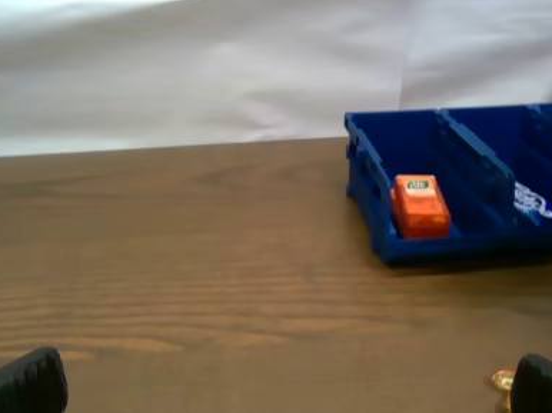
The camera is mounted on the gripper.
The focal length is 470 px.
> How far are the gripper fingertips from the orange candy box located at (421, 205)? Reply in plain English.
Right now, the orange candy box located at (421, 205) is 315 millimetres from the gripper tips.
